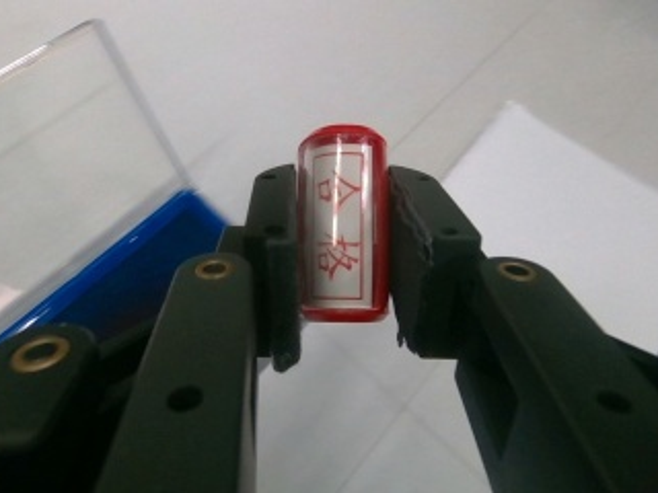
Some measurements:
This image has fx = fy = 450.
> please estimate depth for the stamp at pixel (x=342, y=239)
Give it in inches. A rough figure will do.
4 inches
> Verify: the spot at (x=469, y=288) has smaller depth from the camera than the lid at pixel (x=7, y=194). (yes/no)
yes
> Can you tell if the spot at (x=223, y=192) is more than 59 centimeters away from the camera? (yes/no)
no
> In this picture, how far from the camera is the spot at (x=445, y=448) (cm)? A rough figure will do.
20 centimeters
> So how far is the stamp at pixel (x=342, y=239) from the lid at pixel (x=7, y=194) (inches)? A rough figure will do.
8 inches
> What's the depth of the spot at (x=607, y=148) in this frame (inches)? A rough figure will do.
11 inches
